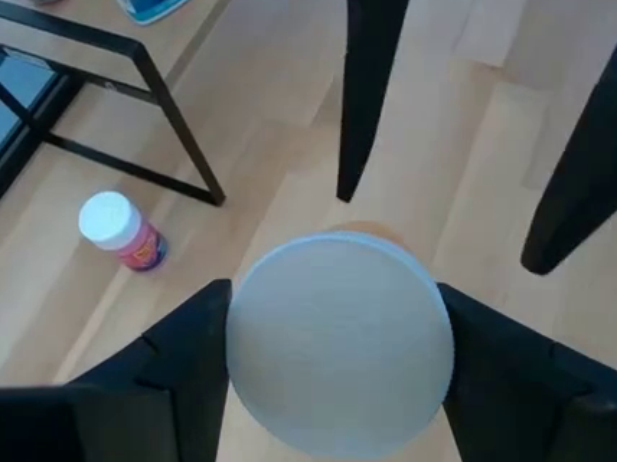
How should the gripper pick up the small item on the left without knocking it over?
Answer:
Grip it gently around its sides
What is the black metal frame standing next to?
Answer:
It is next to a small bottle with a white cap.
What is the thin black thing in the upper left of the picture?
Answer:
A black metal frame
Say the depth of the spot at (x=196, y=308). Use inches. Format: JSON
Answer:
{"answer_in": 3.5}
